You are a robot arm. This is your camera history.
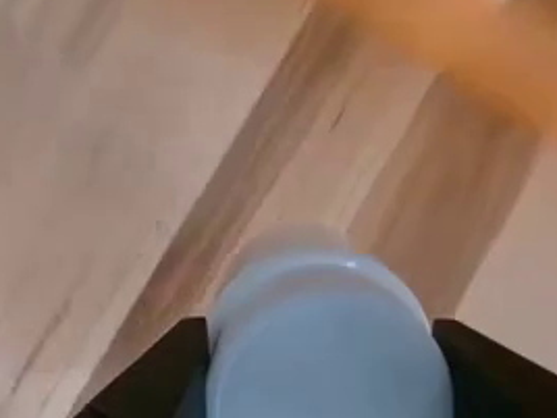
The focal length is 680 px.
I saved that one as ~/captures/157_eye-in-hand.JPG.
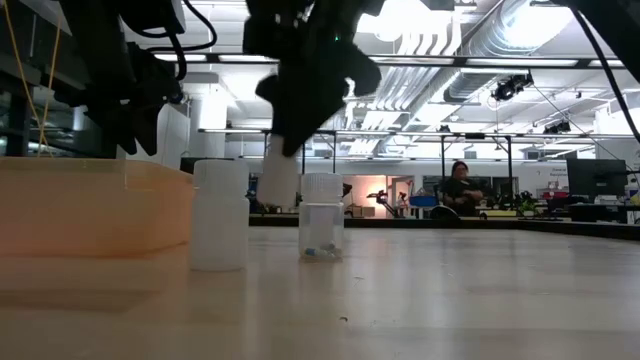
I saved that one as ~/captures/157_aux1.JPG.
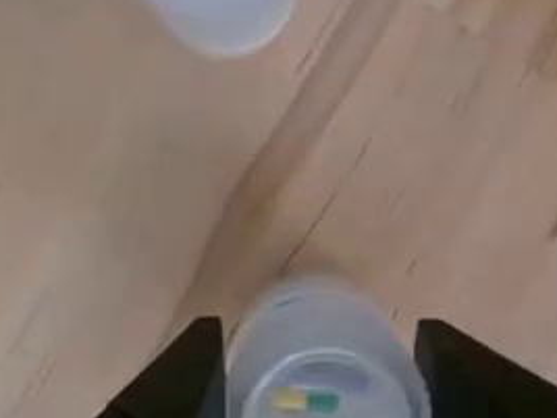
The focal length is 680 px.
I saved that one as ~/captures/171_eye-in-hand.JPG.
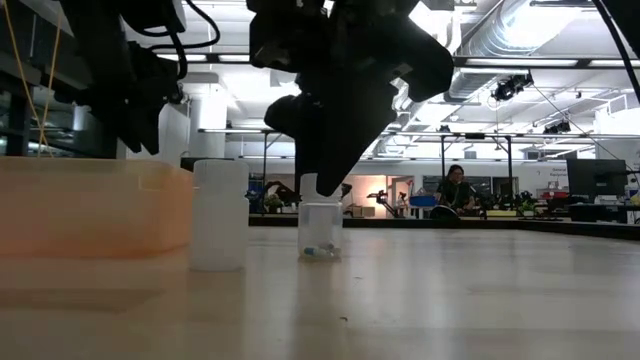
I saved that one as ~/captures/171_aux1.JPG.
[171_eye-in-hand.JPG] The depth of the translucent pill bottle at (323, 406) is 9.6 cm.
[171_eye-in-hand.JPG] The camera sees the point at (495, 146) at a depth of 15.5 cm.
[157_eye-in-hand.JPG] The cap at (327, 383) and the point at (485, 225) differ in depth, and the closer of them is the cap at (327, 383).
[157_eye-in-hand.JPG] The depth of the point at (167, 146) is 20.1 cm.
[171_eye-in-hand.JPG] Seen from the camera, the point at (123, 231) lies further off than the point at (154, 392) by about 7.9 cm.
